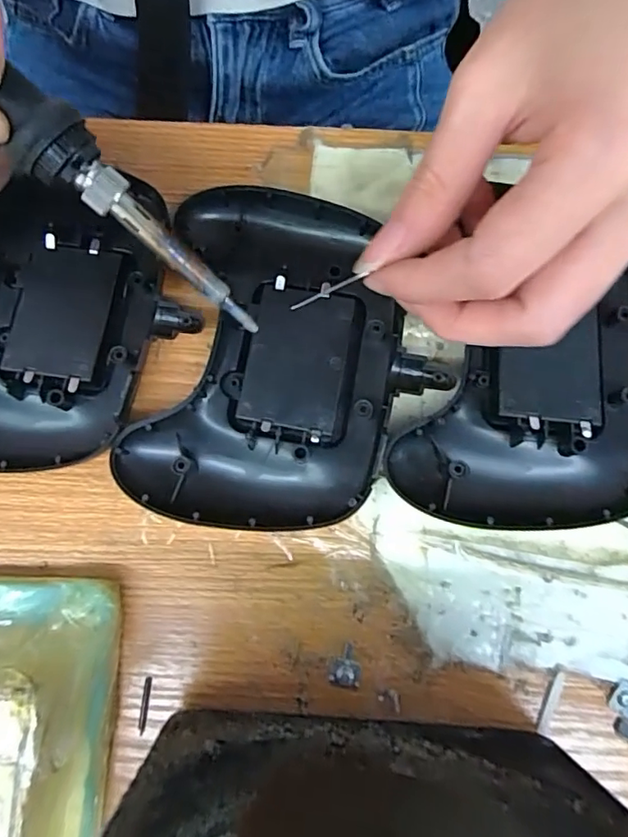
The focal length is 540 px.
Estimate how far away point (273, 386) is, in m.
0.189
